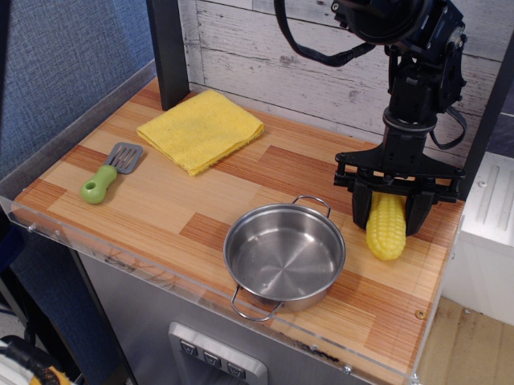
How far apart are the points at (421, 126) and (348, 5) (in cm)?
14.4
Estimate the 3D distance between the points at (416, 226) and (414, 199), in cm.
2.5
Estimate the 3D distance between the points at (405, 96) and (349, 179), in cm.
8.9
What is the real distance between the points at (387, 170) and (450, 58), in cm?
10.4
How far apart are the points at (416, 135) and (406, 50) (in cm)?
8.5
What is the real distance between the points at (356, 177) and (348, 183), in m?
0.008
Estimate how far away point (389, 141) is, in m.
0.378
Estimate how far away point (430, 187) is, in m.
0.400
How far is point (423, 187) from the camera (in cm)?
40.0
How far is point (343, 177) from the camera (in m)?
0.416
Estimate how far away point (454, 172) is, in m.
0.392
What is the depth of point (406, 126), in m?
0.361
